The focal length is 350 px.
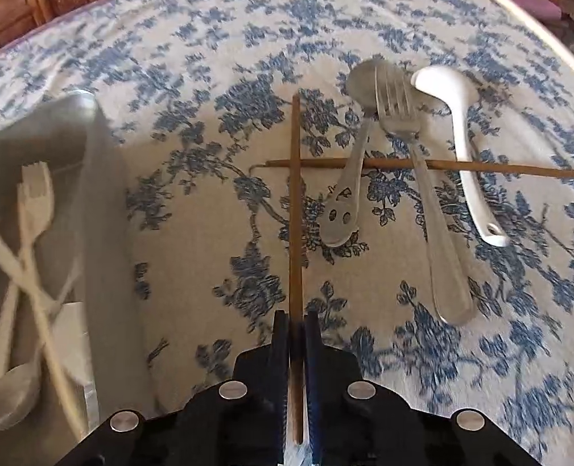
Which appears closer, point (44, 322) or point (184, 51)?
point (44, 322)

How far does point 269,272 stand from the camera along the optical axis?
0.163 metres

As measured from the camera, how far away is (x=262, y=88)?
0.809 ft

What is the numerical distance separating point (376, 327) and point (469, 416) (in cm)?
8.1

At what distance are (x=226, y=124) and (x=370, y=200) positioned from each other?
110mm

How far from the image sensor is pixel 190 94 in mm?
250

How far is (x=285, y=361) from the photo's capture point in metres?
0.093

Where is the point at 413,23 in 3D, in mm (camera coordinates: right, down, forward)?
(136, -230, 315)

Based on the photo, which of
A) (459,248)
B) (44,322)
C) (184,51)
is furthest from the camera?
(184,51)

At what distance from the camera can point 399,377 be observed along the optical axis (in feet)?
0.434

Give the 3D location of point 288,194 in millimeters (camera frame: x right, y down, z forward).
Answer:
(1, -21, 188)

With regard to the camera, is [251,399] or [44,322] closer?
[251,399]

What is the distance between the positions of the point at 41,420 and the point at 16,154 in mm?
170

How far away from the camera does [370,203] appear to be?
0.182m

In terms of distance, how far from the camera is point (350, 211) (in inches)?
6.82

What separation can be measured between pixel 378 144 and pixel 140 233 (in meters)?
0.149

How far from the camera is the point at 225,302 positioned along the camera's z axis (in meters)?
0.156
